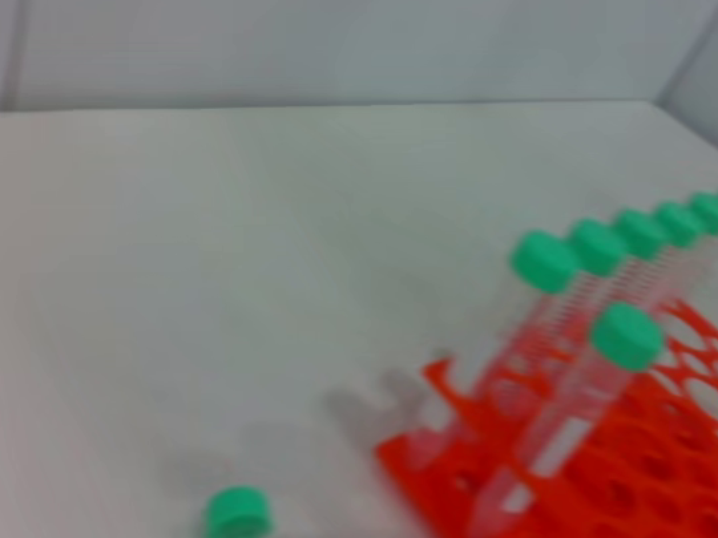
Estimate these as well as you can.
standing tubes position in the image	(571, 334)
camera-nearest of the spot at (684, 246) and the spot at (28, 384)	the spot at (28, 384)
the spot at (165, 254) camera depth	36 centimetres
